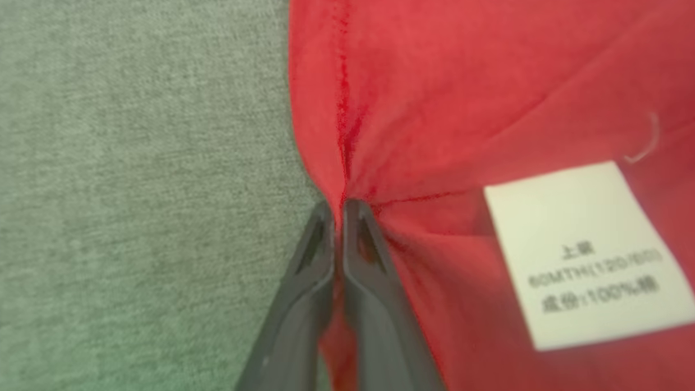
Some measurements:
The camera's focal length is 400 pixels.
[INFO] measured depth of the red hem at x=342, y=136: 9.9 cm
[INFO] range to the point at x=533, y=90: 10.3 cm
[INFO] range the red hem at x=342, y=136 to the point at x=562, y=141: 5.3 cm
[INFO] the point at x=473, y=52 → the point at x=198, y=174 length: 7.7 cm
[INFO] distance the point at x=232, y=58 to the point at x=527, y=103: 7.6 cm
